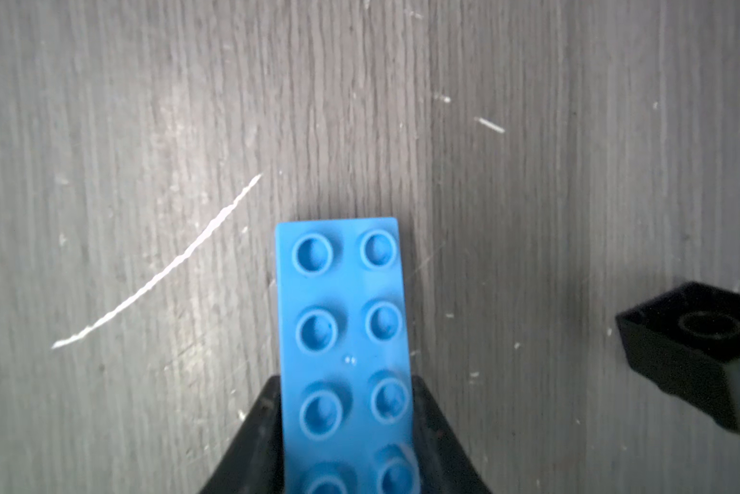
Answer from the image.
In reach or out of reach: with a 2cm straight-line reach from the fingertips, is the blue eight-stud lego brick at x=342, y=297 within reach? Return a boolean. false
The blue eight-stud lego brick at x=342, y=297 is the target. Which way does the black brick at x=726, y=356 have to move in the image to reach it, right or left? left
